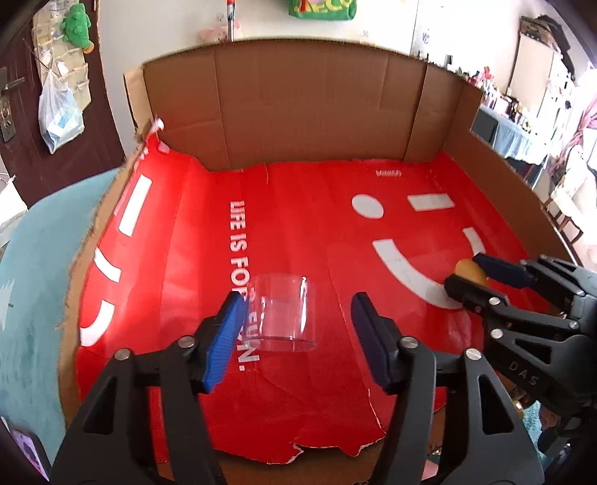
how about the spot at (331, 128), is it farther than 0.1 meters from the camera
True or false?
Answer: true
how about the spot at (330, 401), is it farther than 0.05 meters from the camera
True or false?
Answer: true
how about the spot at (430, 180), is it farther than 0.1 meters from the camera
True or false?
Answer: true
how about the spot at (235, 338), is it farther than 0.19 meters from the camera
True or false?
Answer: false
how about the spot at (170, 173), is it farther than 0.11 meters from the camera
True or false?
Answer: true
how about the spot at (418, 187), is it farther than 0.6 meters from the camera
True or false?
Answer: false
